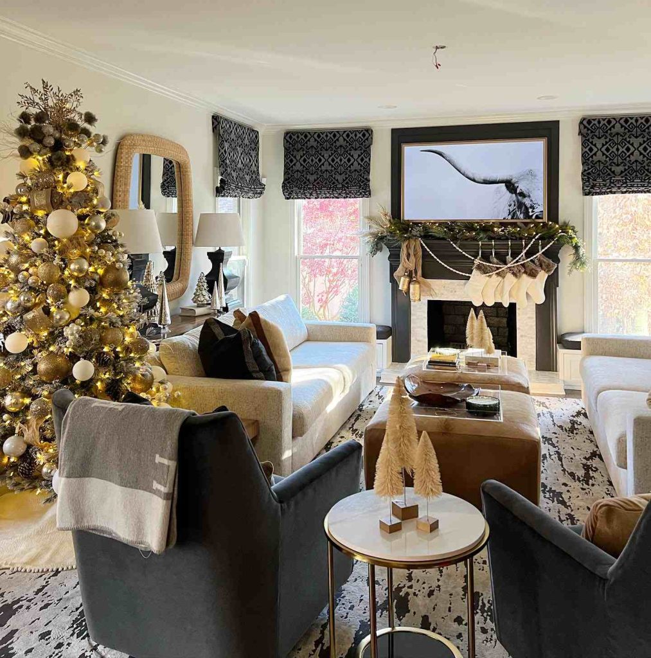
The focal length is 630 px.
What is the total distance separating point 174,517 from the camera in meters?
1.60

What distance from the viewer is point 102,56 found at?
12.9ft

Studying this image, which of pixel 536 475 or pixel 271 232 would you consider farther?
pixel 271 232

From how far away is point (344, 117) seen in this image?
19.8 ft

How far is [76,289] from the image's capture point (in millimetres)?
3014

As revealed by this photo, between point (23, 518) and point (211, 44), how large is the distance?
2.78 meters

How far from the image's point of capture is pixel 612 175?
5.72 meters

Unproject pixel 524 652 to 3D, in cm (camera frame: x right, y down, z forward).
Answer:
(56, 91, 176)

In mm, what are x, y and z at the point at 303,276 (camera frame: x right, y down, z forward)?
(-245, -570, 6809)

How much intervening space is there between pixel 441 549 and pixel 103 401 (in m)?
1.00

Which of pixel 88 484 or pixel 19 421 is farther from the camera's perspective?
pixel 19 421

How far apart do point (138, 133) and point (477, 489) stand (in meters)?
3.34

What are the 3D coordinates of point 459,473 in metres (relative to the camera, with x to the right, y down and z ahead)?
(0.65, 0.70, 3.01)

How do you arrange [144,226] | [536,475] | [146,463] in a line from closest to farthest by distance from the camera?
[146,463]
[536,475]
[144,226]

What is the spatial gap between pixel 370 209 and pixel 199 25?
338 centimetres

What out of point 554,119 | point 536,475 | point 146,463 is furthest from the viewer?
point 554,119

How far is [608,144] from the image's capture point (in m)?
5.72

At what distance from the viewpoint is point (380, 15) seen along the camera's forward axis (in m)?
3.18

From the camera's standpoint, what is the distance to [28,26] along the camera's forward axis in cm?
332

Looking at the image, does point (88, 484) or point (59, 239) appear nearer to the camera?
point (88, 484)

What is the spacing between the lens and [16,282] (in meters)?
3.03

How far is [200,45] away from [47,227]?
1495 millimetres

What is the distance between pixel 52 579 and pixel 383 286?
4.58 metres
